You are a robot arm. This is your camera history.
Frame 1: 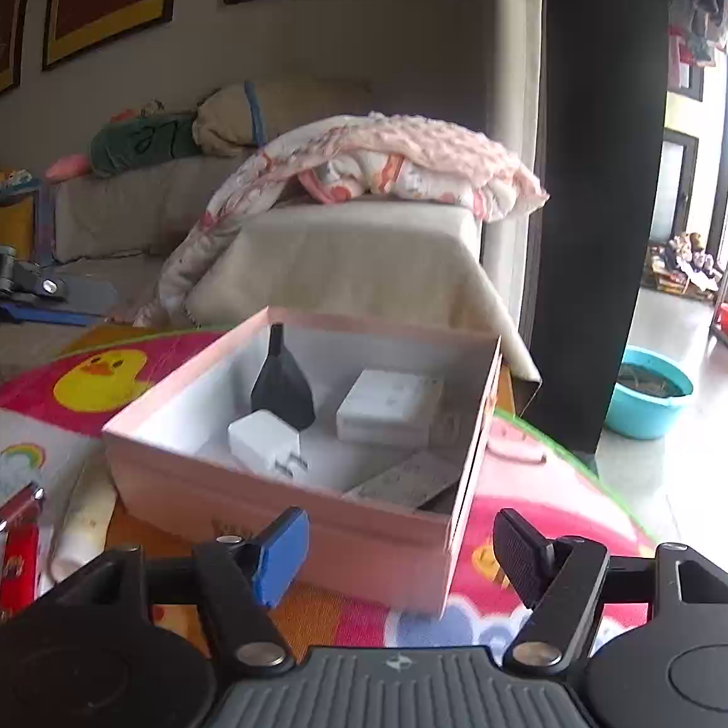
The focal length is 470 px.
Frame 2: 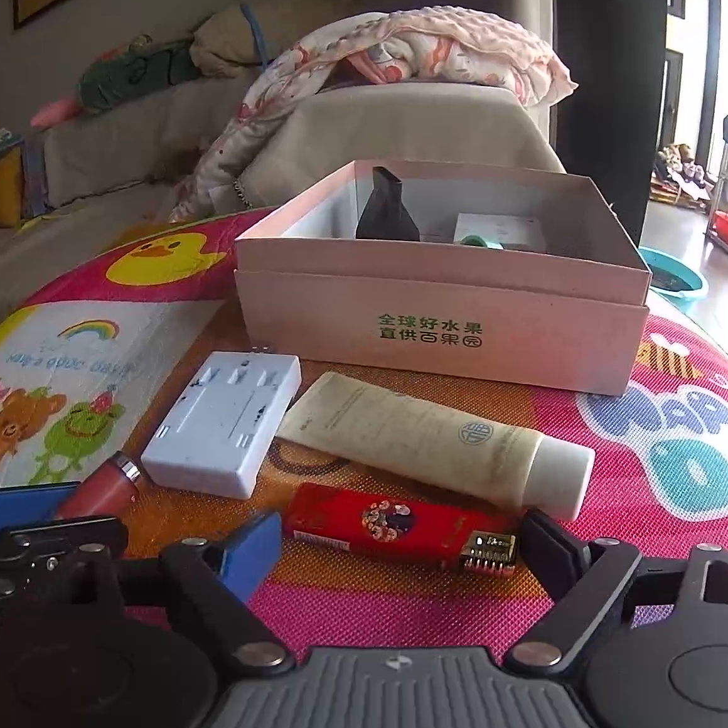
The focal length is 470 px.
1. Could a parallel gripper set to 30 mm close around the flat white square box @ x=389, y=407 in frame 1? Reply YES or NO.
NO
